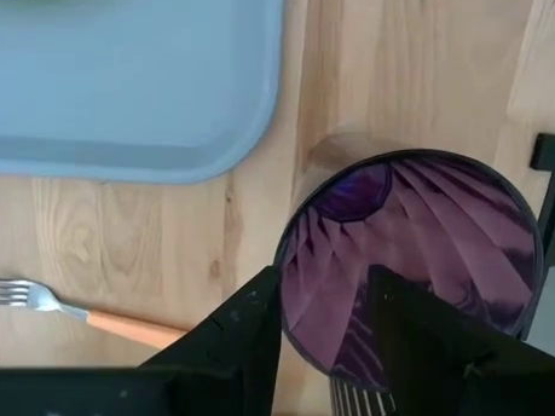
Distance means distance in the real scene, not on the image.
The estimated distance from point 237,144 to point 435,28 is 153 millimetres.
Checking point 259,347 against point 127,56, the one with less depth is point 259,347.
Point 435,28 appears at a camera distance of 256 millimetres.
The straight-line distance between point 127,56 and point 178,225 is 123 millimetres.
The estimated depth of point 178,225 from the camera is 301 millimetres.
Measured in 3D, the distance from point 181,317 to point 259,347 is 278 millimetres.
Comparing point 181,317 and point 56,38, the smaller distance from the camera belongs to point 56,38.
Point 237,144 appears at a camera distance of 260 millimetres.
